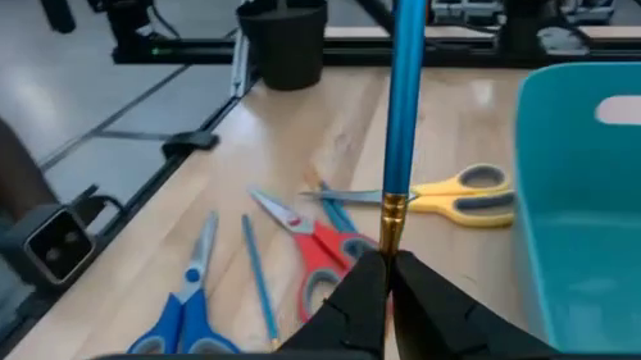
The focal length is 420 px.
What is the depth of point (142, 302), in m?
0.291
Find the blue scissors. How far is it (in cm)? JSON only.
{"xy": [182, 335], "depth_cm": 26.3}
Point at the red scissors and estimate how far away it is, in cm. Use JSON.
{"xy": [331, 247], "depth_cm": 30.5}
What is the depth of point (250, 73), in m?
0.574
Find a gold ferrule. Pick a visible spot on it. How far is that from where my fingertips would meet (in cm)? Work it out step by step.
Where the fingertips would meet: pixel (385, 267), depth ≈ 10.9 cm
Gold ferrule: pixel (392, 208), depth ≈ 10.0 cm
Forward = object depth - fingertip depth = 10.0 - 10.9 = -0.9 cm
Right of the fingertips ≈ 0.1 cm
Down from the fingertips ≈ -1.6 cm
Distance = √(forward² + right² + down²) = √((-0.9)² + 0.1² + (-1.6)²) = 1.8 cm
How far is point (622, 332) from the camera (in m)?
0.245
